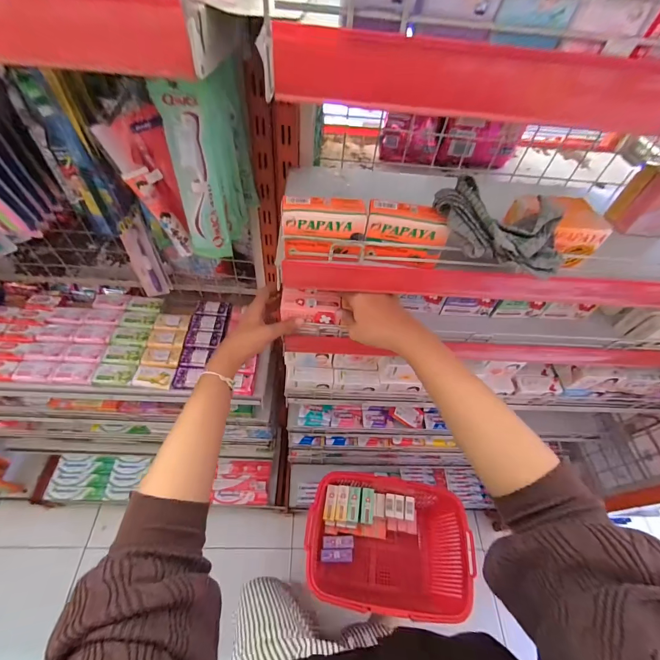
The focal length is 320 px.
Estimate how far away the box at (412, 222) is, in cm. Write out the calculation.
Opposite edges: (368, 219), (447, 229)
Physical span ≈ 9.2 cm
Apparent span = √((447 - 368)² + (229 - 219)²) = 80 px
Distance = focal length · physical span / apparent span = 320 · 9.2 / 80 = 36.8 cm
